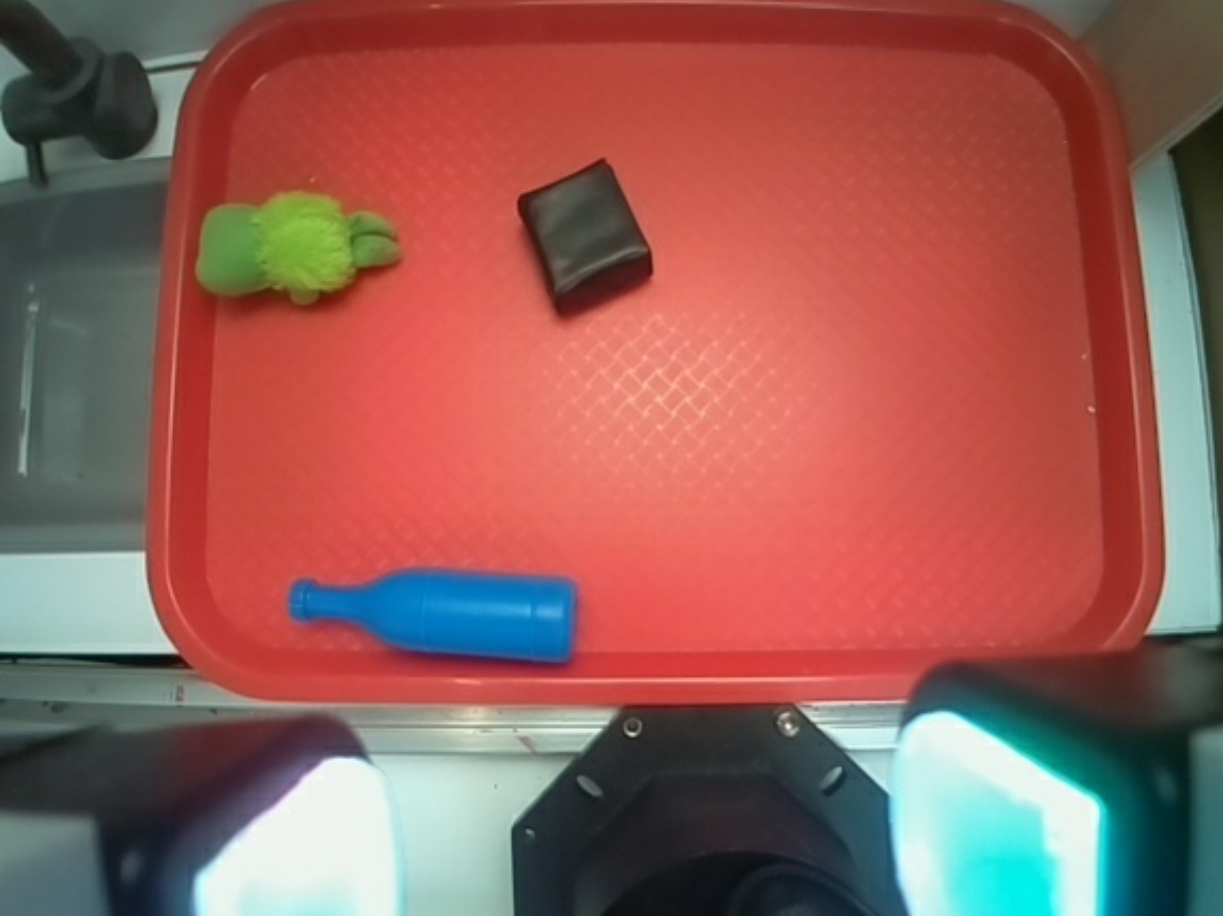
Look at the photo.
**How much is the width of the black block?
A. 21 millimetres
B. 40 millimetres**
B

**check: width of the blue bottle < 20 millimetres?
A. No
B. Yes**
A

